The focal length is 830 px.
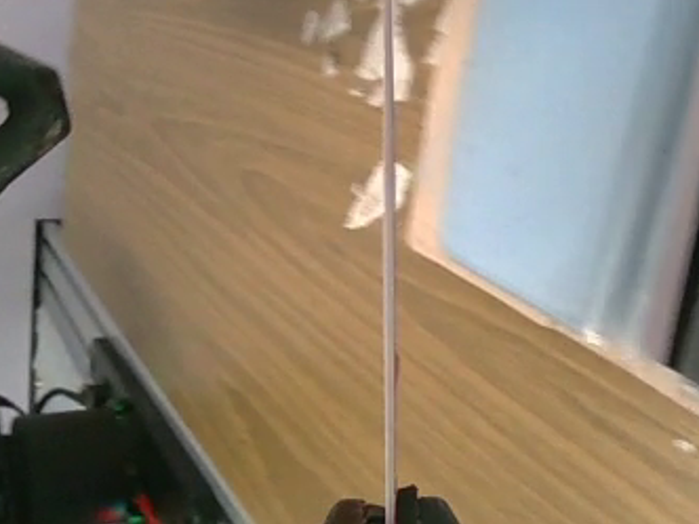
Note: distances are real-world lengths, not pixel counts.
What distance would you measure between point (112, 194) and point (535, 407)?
0.39 meters

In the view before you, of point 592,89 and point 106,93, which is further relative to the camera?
point 106,93

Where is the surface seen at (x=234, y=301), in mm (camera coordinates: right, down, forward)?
(-48, 17, 349)

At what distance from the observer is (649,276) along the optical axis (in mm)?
151

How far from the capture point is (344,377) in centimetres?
27.2

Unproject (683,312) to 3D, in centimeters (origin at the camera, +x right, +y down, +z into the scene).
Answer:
(6.0, 0.9, 14.4)

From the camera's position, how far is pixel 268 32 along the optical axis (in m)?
0.32

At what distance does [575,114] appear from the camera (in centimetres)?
16.7

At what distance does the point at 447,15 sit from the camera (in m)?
0.21

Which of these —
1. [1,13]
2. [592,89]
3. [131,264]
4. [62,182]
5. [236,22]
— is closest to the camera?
[592,89]

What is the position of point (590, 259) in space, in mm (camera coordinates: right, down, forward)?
(49, 0, 165)

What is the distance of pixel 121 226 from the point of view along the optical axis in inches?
19.69

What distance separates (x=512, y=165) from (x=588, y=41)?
1.30 inches

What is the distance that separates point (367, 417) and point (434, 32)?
118 mm

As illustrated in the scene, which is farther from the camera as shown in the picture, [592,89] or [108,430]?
[108,430]

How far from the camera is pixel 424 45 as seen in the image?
228mm

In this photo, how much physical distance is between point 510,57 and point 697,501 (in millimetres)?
101

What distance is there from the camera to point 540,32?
0.575 ft

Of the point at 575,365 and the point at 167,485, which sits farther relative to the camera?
the point at 167,485

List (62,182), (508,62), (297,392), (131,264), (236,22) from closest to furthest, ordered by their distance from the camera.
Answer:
1. (508,62)
2. (297,392)
3. (236,22)
4. (131,264)
5. (62,182)

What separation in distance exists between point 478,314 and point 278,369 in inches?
4.80

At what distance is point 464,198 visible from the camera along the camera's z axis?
201mm

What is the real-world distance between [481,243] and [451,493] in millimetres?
72
